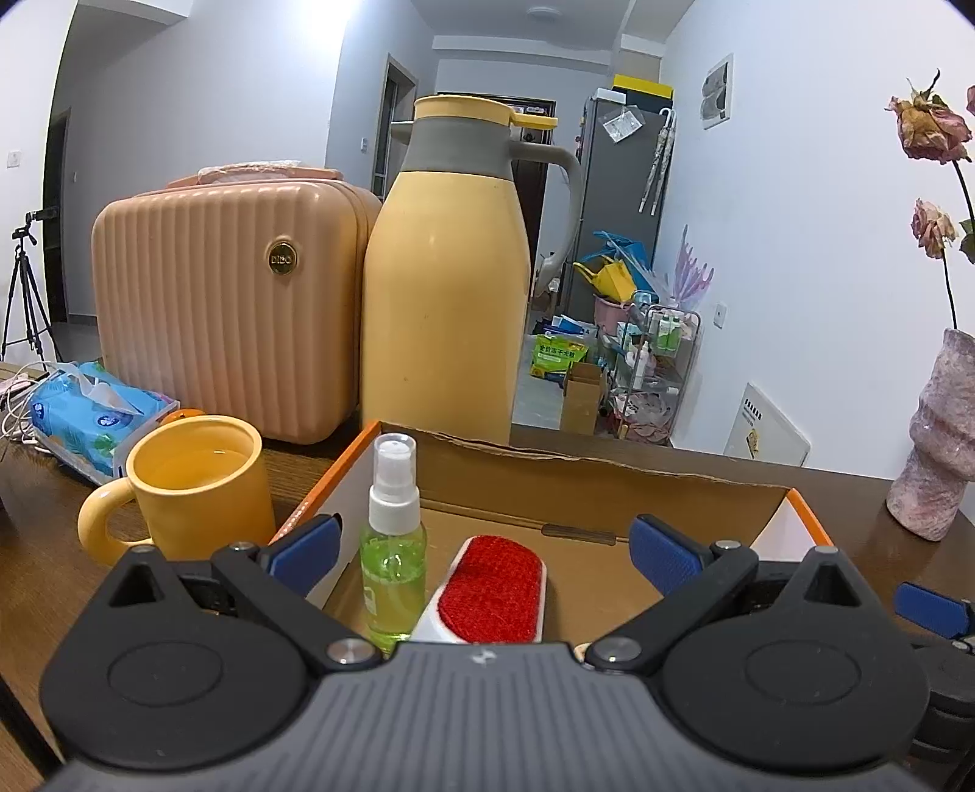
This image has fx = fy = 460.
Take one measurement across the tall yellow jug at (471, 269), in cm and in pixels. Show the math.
True span ≈ 13.0 cm
Edges: (368, 247), (529, 282)
Span in the image = √((529 - 368)² + (282 - 247)²) = 165 px
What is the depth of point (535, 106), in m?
3.632
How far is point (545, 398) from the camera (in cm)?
246.6
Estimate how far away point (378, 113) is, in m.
2.712
